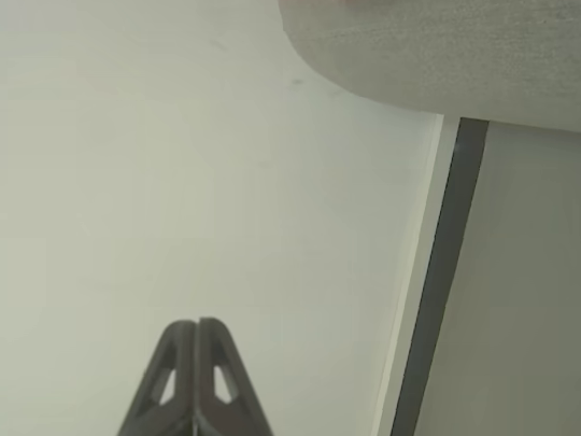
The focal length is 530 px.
What's the straight distance from the point at (x=137, y=80) over to the point at (x=344, y=166) (meters)? Answer: 0.250 m
Is the point at (x=137, y=80) in front of the point at (x=344, y=166), as seen from the camera? Reply YES or NO. Answer: YES
From the camera's point of view, is the point at (x=135, y=47) more than 0.99 m away? Reply YES or NO. Answer: NO
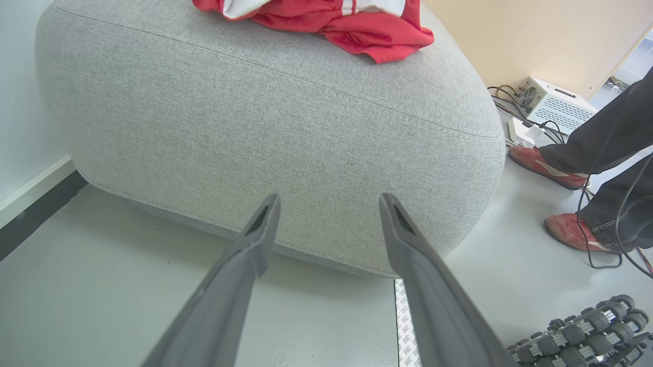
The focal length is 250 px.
What's the straight distance from the white box located at (x=556, y=101) over to the clothing located at (x=347, y=20) (meters)? Answer: 1.364 m
Is the seat located at (x=255, y=112) in front of the white box located at (x=556, y=101), as seen from the camera? Reply YES or NO. Answer: YES
From the camera's point of view, is the clothing located at (x=347, y=20) more than 0.3 m away? Reply YES or NO. Answer: NO
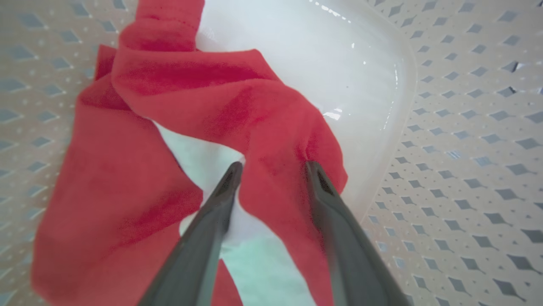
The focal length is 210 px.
What's the straight distance from the point at (x=372, y=119) over to the point at (x=451, y=265) (meters)? Answer: 0.099 m
Is the point at (x=372, y=119) in front of the point at (x=419, y=294), as seen from the camera? Reply YES or NO. Answer: NO
From the camera's point of view, is the point at (x=367, y=197) more than 0.4 m away? Reply YES or NO. Answer: NO
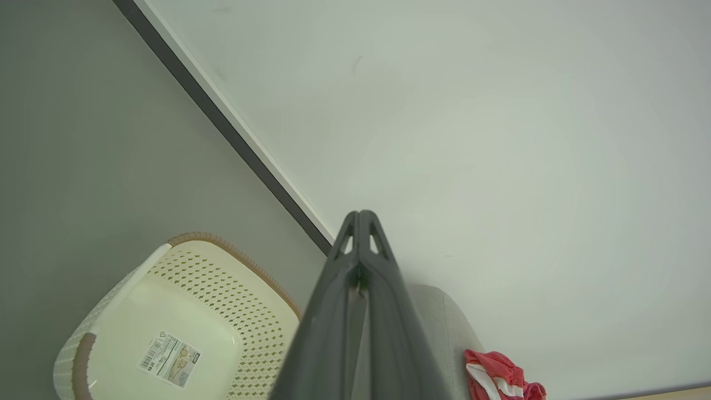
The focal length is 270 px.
What's the straight distance from the point at (x=238, y=361) over to the basket located at (x=216, y=288) (meters)? Answer: 0.135 m
Is the point at (x=249, y=323) in front of the point at (x=306, y=149), as seen from the camera? Reply YES or NO. Answer: YES
From the camera's point of view, is the basket located at (x=216, y=288) more than 0.3 m away? Reply YES or NO. Answer: YES
